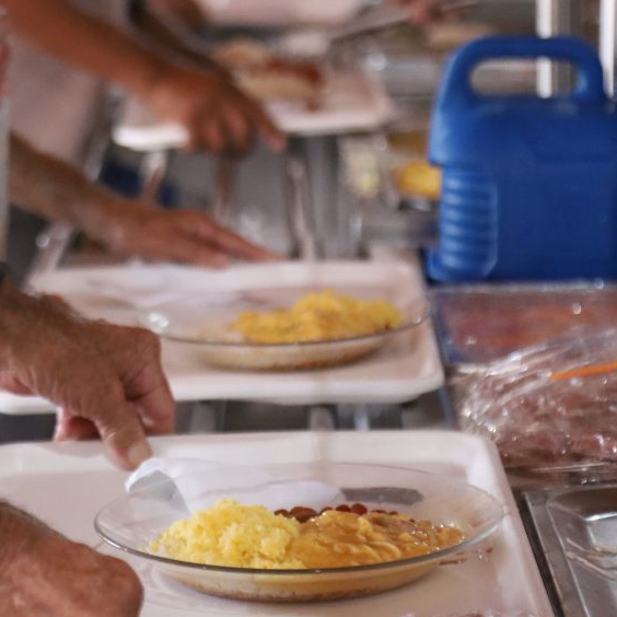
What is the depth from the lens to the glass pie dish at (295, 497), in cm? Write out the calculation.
Opposite edges: (94, 525), (496, 530)
True size parallel to the image plane: about 28.6 cm
Apparent size = sqrt((496 - 94)^2 + (530 - 525)^2) = 402 px
Focal length: about 1470 px
Distance = focal length * true size / apparent size = 1470 * 28.6 / 402 = 104.6 cm
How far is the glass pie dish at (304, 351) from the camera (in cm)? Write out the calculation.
Opposite edges: (144, 321), (423, 321)
True size parallel to the image plane: about 27.7 cm
Apparent size = 423 - 144 = 279 px
Distance = focal length * true size / apparent size = 1470 * 27.7 / 279 = 145.9 cm
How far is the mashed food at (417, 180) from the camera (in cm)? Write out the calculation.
Opposite edges: (393, 180), (441, 180)
True size parallel to the image plane: about 7.2 cm
Apparent size = 441 - 393 = 48 px
Distance = focal length * true size / apparent size = 1470 * 7.2 / 48 = 220.5 cm
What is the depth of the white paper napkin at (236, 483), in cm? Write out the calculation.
Opposite edges: (125, 482), (341, 491)
True size parallel to the image plane: about 15.9 cm
Apparent size = sqrt((341 - 125)^2 + (491 - 482)^2) = 216 px
Distance = focal length * true size / apparent size = 1470 * 15.9 / 216 = 108.2 cm
